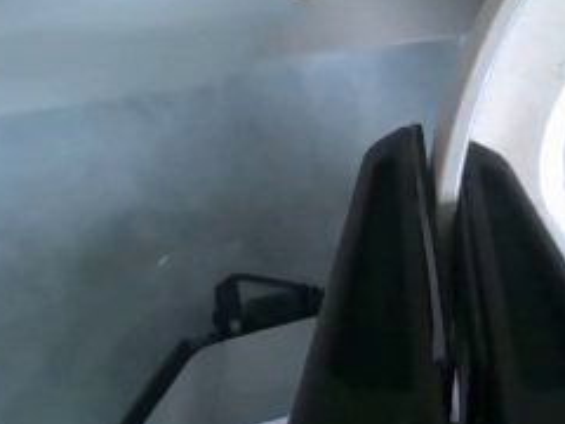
Operator: Find how much deeper the spot at [290, 163] is than the spot at [205, 401] in this image.
(A) 269 millimeters
(B) 1276 millimeters
(C) 586 millimeters
Robot: A
Operator: What's the spatial distance between the spot at [231, 191] and the spot at [290, 163]?
(A) 33 millimeters
(B) 82 millimeters
(C) 129 millimeters
(D) 52 millimeters
Robot: B
Operator: Which sits in front relative to the camera, the spot at [142, 305] or the spot at [559, 64]?
(A) the spot at [142, 305]
(B) the spot at [559, 64]
Robot: B
